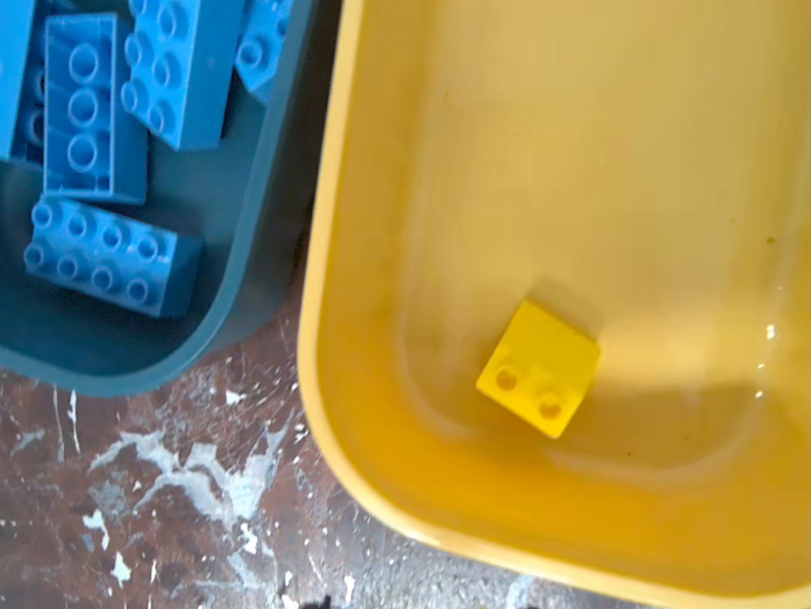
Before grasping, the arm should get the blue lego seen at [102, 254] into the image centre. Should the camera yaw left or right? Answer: left
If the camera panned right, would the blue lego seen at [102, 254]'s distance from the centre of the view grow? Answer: yes
